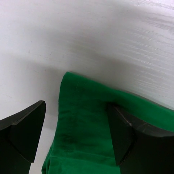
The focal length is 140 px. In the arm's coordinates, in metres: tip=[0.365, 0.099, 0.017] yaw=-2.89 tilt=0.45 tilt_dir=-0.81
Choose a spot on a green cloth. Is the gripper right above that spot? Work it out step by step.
Green cloth: pixel (83, 123)
Spot straight below the gripper: (76, 101)
Offset right in the image ≈ 0.008 m
Offset up in the image ≈ -0.028 m
Image right, in the arm's axes = (cos(yaw), sin(yaw)) = (cos(-2.89), sin(-2.89)) = (-0.969, -0.249)
Image up, in the arm's axes = (-sin(yaw), cos(yaw)) = (0.249, -0.969)
Move = offset right · image right + offset up · image up = 0.008 · (-0.969, -0.249) + (-0.028) · (0.249, -0.969) = (-0.015, 0.025) m
New position = tip + move = (0.365, 0.099) + (-0.015, 0.025) = (0.350, 0.124) m
Length of the move = √((-0.015)² + 0.025²) = 0.029 m
Lined up (within 0.02 m)? 0.029 ≥ 0.02, so no
